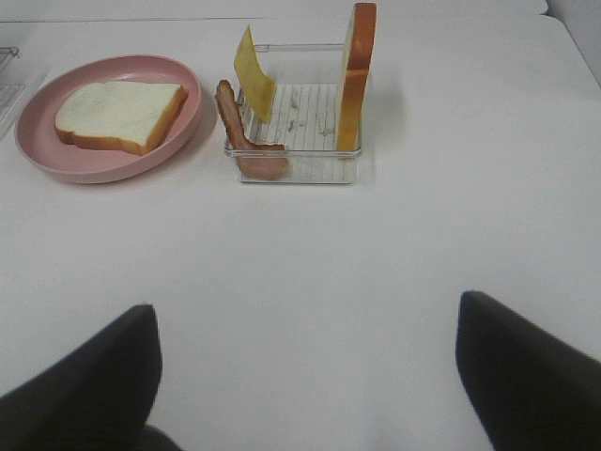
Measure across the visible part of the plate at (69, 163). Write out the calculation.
True size ≈ 20.0 cm
Edges: (21, 149), (200, 89)
Apparent size = √((200 - 21)² + (149 - 89)²) = 189 px
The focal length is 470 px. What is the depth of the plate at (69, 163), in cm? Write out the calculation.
Distance = focal length · true size / apparent size = 470 · 20.0 / 189 = 49.7 cm
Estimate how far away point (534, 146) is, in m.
0.496
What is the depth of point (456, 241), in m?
0.423
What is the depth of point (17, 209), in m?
0.481
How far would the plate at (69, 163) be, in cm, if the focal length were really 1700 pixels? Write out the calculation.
Distance = focal length · true size / apparent size = 1700 · 20.0 / 189 = 179.9 cm
